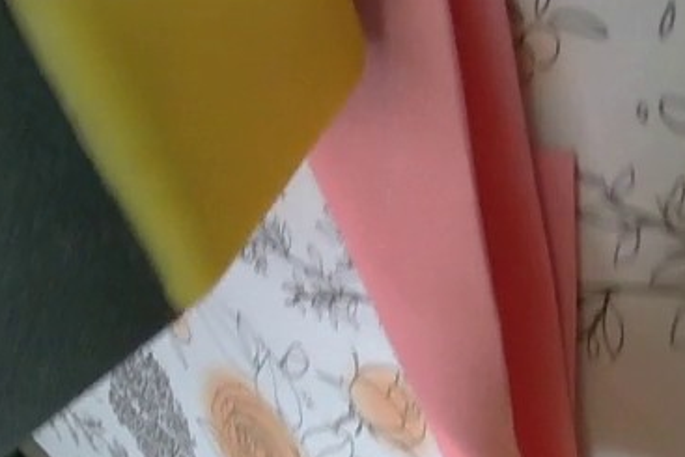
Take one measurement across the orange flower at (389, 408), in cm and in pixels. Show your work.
True size ~ 1.7 cm
Edge pixels: (363, 366), (415, 450)
Size in pixels = sqrt((415 - 363)**2 + (450 - 366)**2) = 99 px
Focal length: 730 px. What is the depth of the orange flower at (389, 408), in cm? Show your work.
Depth = focal length * true size / size in pixels = 730 * 1.7 / 99 = 12.5 cm
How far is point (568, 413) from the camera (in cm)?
9.7
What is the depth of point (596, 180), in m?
0.084
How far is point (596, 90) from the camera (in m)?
0.080
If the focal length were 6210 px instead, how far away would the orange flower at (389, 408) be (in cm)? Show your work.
Depth = focal length * true size / size in pixels = 6210 * 1.7 / 99 = 106.6 cm
